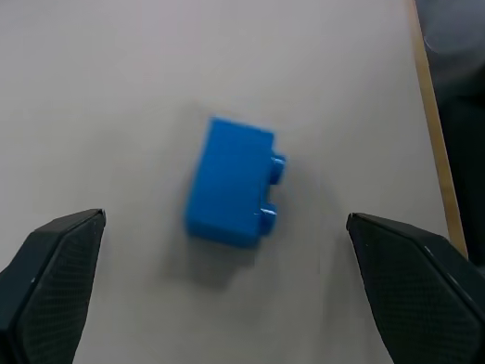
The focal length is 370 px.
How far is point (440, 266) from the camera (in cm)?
6.6
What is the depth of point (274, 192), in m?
0.12
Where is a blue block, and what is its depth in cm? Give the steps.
Pixel: (229, 209)
Edges: (223, 242), (253, 127)
Size in pixels = √((253 − 223)² + (242 − 127)²) = 119 px
Actual size ≈ 3.6 cm
Distance = focal length × actual size ÷ size in pixels = 370 × 3.6 ÷ 119 = 11.2 cm
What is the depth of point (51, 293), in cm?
6.6
